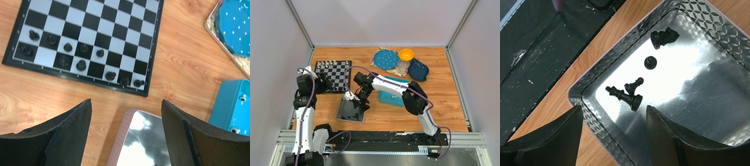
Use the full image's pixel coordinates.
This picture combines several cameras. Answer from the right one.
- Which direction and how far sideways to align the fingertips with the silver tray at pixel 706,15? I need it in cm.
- 10 centimetres right
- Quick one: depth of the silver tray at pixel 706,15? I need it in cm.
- 19 centimetres
